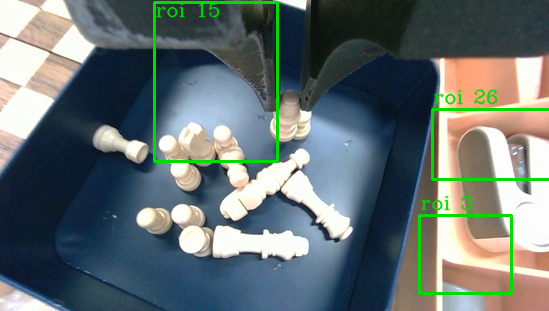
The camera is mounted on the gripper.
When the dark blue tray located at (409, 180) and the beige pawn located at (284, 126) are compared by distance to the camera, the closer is the dark blue tray.
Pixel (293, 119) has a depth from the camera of 15 centimeters.
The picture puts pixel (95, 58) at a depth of 15 centimeters.
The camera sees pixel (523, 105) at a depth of 14 centimeters.
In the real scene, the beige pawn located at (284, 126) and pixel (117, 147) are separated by 11 centimeters, point to point.
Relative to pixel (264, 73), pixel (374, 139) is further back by 11 centimeters.
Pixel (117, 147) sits 18 centimeters from the camera.
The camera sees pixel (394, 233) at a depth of 13 centimeters.
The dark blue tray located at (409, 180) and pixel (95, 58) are 18 centimeters apart.
